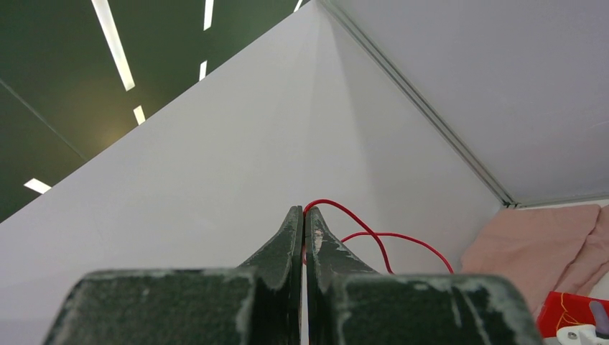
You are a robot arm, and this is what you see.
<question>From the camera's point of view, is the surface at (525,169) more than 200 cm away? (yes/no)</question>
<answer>no</answer>
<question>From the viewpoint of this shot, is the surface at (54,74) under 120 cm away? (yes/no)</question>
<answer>no</answer>
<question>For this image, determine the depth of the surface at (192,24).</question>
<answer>260.5 cm</answer>
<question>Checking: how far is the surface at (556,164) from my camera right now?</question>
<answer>87.4 cm</answer>
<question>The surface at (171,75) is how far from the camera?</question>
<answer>282.7 cm</answer>
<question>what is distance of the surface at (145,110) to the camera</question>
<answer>286.3 cm</answer>
